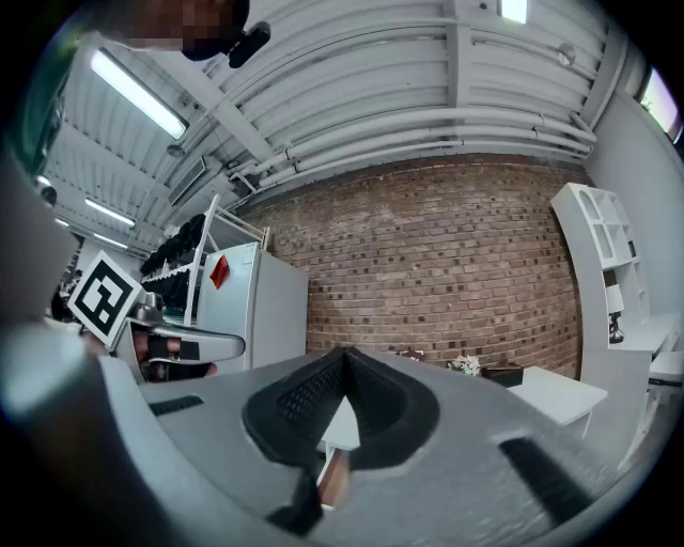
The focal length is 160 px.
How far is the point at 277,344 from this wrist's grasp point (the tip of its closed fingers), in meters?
0.875

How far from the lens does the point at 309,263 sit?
1.324m

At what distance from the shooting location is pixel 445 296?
926mm

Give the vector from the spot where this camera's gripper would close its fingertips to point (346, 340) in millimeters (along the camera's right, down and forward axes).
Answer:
(10, 453, 948)

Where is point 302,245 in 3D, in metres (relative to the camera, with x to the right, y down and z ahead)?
(-0.386, -0.194, 1.400)

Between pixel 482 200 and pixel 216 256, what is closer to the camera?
pixel 216 256

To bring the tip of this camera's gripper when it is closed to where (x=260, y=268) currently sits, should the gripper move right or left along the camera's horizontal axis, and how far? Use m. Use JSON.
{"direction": "left", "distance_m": 0.422}

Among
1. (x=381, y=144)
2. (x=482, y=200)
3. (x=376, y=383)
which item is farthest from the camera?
(x=381, y=144)

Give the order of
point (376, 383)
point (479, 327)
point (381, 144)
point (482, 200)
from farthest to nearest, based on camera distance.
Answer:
point (381, 144)
point (482, 200)
point (479, 327)
point (376, 383)

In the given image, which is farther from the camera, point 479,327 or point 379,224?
point 379,224

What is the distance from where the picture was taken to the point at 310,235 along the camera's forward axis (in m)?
1.401

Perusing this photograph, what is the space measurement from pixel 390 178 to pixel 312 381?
153.9 cm

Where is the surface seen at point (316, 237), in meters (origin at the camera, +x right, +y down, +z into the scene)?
(-0.256, -0.253, 1.371)

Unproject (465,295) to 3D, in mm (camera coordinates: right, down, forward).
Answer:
(755, 182, 883)

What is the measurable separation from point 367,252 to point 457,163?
1167 mm

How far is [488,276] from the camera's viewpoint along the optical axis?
2.803ft

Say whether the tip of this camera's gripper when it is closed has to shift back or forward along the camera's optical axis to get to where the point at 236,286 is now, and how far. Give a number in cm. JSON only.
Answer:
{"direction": "forward", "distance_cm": 58.5}

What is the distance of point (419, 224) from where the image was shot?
1.106 metres

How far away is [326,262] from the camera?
1273 millimetres

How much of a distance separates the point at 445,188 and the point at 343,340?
1.401 m

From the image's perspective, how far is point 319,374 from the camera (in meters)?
0.074

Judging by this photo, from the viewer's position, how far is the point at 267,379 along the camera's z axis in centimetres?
6.0

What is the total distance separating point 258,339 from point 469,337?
3.910 ft

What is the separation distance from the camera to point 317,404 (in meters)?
0.072

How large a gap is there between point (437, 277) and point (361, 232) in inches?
25.35

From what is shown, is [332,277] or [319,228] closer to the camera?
[332,277]

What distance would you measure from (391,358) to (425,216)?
124.1 centimetres
